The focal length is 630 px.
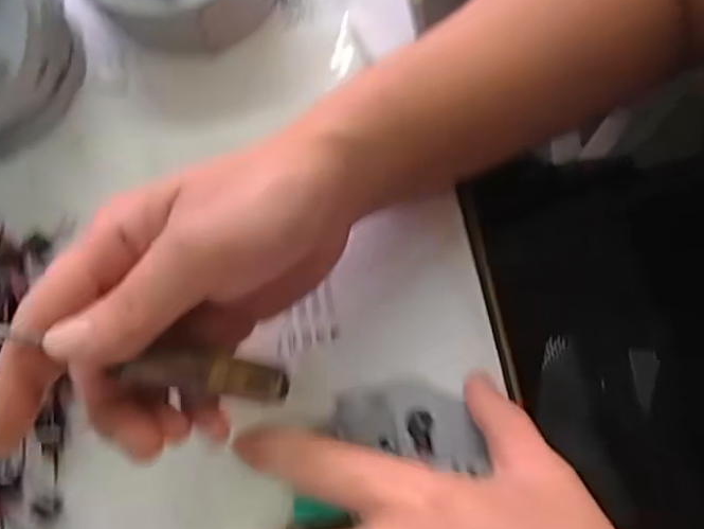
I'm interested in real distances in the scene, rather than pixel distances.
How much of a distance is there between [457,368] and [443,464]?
4.8cm

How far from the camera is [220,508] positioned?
28.4 cm

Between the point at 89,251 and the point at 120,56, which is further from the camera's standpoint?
the point at 120,56

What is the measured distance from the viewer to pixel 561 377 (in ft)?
1.282

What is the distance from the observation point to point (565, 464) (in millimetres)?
238

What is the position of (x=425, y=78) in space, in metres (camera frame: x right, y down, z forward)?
(0.032, -0.080, 0.278)

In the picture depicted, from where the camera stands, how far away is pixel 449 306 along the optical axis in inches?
12.12

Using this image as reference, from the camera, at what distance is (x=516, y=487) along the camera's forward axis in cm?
22.3

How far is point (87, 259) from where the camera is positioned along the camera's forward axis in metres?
0.225

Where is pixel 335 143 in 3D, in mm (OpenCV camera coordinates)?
(-6, -46, 247)

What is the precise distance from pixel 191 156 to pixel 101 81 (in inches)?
2.39

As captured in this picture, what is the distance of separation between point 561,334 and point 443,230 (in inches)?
5.45

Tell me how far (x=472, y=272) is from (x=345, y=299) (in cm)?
6.4

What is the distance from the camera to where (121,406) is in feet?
0.763

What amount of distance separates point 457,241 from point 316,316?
3.10 inches

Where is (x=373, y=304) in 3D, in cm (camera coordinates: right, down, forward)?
(1.1, 2.0, 31.1)

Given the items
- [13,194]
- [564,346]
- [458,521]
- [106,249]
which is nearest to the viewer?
[458,521]

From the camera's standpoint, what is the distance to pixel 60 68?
1.048 feet

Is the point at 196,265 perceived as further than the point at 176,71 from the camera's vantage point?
No

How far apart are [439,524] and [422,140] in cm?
15.9

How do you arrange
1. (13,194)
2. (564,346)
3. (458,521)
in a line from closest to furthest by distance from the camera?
(458,521), (13,194), (564,346)

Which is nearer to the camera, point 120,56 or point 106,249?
point 106,249

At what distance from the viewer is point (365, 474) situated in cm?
22.1
